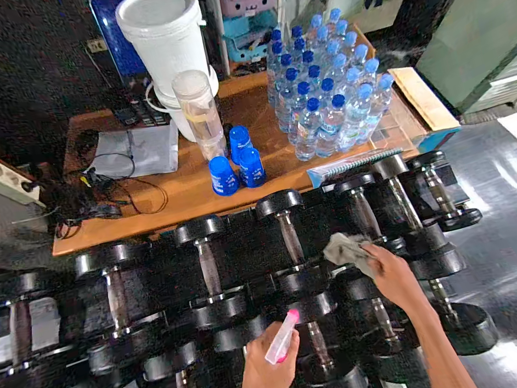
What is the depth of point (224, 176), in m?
0.662
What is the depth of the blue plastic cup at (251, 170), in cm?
71.9
